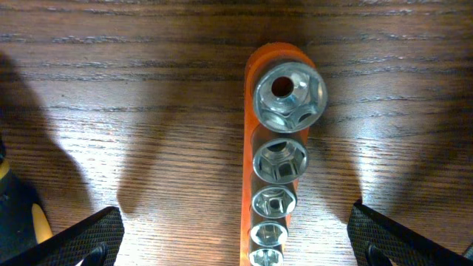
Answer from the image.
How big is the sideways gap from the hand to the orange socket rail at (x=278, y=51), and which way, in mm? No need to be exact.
right: 11 millimetres
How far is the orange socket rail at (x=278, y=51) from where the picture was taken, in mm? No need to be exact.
58 millimetres
